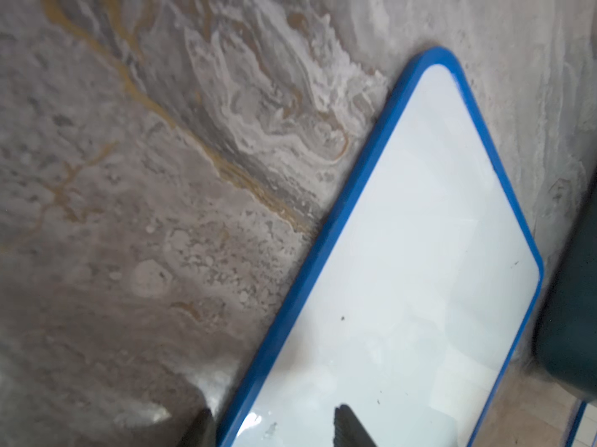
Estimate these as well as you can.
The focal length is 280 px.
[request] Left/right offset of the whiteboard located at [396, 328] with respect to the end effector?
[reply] 5.8 centimeters right
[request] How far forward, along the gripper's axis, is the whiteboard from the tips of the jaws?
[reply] 4.3 centimeters
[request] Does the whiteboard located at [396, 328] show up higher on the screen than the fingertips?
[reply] yes
